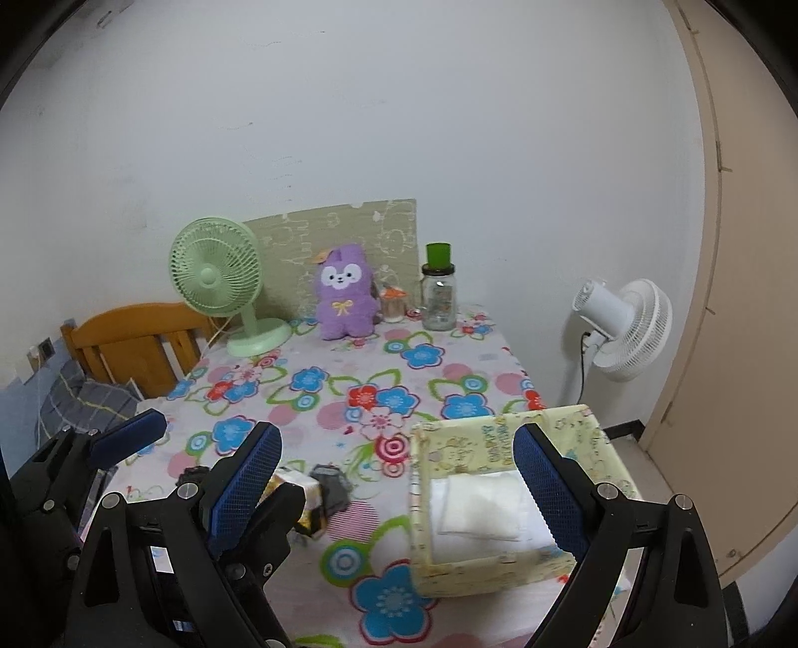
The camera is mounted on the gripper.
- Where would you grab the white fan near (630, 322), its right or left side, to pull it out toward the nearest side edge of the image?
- Right
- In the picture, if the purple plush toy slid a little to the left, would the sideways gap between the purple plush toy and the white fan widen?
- Yes
